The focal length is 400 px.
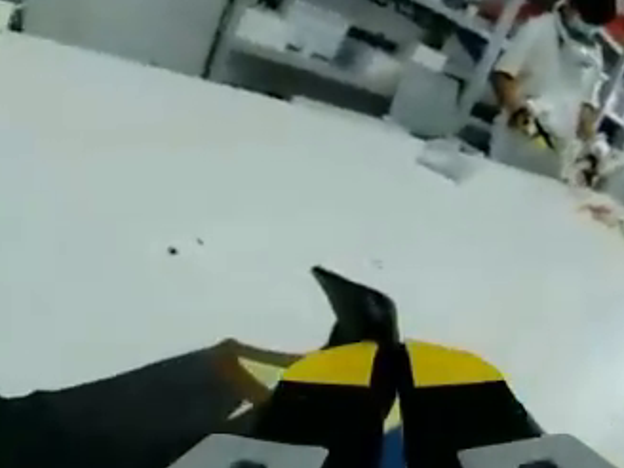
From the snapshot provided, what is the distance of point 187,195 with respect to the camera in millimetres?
443

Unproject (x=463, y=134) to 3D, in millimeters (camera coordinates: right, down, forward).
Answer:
(992, -650, 2473)

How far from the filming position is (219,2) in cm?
214.8

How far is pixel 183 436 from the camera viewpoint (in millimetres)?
215

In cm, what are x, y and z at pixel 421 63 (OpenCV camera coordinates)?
(62.4, -99.2, 215.0)

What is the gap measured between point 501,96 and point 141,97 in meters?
1.23

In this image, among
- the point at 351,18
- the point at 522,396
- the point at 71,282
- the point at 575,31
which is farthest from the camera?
the point at 351,18

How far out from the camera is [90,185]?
1.257 ft

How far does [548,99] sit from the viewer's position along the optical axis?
125.0 centimetres

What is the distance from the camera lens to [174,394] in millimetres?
237

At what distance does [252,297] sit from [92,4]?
242.3 cm

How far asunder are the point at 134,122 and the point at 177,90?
8.39 inches

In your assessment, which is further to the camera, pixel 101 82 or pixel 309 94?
pixel 309 94

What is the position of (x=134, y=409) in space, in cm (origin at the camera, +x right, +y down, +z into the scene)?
(-11.3, 11.1, 21.6)

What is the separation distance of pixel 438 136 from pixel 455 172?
1.49 metres

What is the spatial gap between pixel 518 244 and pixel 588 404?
379 mm

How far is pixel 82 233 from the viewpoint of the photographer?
0.33 meters

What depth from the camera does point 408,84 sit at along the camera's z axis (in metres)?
2.10

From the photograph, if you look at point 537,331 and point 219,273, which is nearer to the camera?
point 219,273

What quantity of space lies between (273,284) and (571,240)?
0.73 meters

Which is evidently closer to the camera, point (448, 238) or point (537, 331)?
point (537, 331)

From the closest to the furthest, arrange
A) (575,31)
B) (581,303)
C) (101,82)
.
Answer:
1. (581,303)
2. (101,82)
3. (575,31)

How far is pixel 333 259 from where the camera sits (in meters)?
0.44
